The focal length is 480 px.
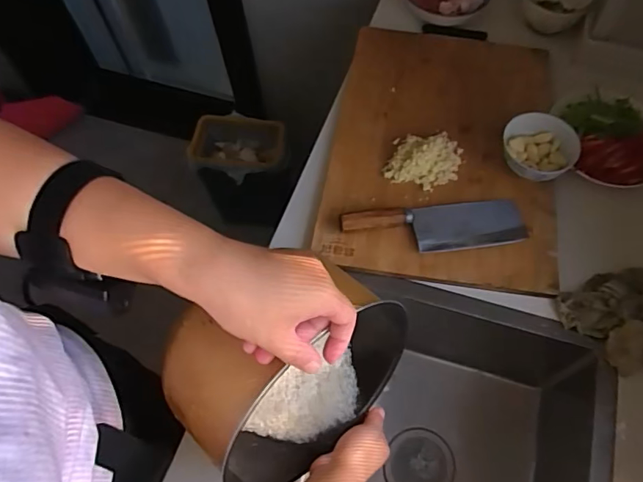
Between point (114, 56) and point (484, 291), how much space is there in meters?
1.649

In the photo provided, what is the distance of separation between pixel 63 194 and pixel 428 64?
67.4cm

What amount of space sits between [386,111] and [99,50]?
139.1 centimetres

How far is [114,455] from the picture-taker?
0.424m

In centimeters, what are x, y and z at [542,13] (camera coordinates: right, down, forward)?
(40.0, -40.9, 85.1)

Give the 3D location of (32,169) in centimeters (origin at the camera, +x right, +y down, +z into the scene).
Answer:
(-18.4, -4.5, 33.9)

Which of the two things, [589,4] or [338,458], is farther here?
[589,4]

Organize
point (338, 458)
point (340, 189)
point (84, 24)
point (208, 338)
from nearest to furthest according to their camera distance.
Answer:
1. point (208, 338)
2. point (338, 458)
3. point (340, 189)
4. point (84, 24)

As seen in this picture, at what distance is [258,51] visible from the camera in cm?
146.4

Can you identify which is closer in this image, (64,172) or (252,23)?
(64,172)

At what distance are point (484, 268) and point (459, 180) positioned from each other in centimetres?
14.8

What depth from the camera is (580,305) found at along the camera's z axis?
0.608 m

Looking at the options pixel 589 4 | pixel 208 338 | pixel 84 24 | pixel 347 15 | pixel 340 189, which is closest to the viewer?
pixel 208 338

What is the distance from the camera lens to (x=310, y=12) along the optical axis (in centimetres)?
131.1

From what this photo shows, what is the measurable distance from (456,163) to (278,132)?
2.675ft

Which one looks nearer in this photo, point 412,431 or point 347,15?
point 412,431

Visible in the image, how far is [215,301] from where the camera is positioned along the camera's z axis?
329mm

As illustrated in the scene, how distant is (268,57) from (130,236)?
1250 millimetres

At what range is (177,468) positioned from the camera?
0.557 meters

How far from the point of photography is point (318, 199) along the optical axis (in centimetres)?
73.0

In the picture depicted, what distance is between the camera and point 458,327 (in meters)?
0.662

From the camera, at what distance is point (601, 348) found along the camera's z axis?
0.593 m

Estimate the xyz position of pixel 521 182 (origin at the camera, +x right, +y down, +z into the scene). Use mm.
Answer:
(303, -88, 703)
